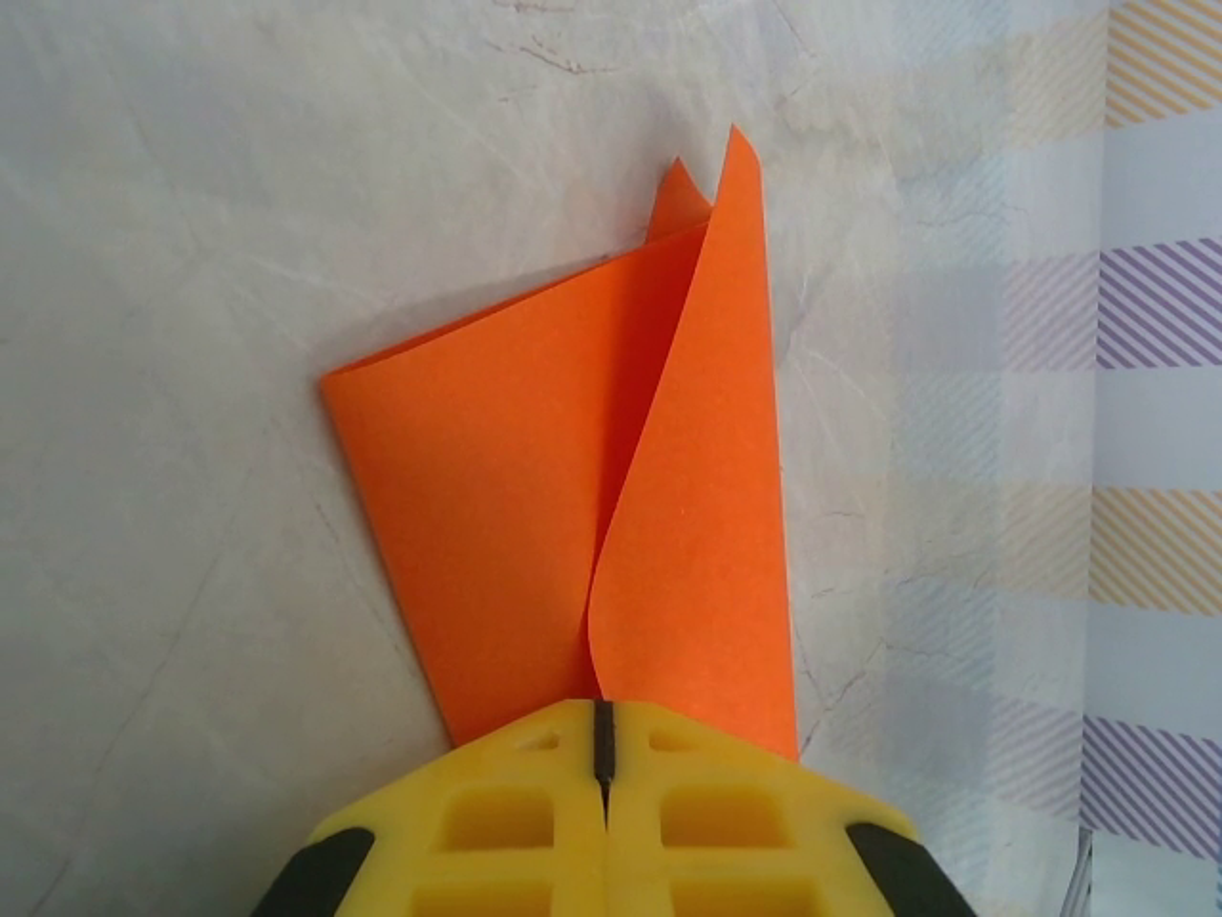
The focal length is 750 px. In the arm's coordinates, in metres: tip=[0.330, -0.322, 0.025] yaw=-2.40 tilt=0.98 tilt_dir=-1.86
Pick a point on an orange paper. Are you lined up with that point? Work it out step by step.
Orange paper: pixel (562, 453)
Going straight down, the gripper lands at: (559, 730)
Gap right in the picture ~ -0.006 m
Gap up in the picture ~ 0.037 m
Picture right, in the arm's axes = (cos(yaw), sin(yaw)) = (cos(-2.40), sin(-2.40)) = (-0.737, -0.675)
Picture up, in the arm's axes = (-sin(yaw), cos(yaw)) = (0.675, -0.737)
Move = gap right * picture right + gap up * picture up = -0.006 * (-0.737, -0.675) + 0.037 * (0.675, -0.737) = (0.029, -0.023) m
Target = tip + move = (0.330, -0.322) + (0.029, -0.023) = (0.359, -0.345) m
Distance to move = sqrt(0.029**2 + (-0.023)**2) = 0.037 m
Lined up (within 0.02 m)? 0.037 >= 0.02, so no
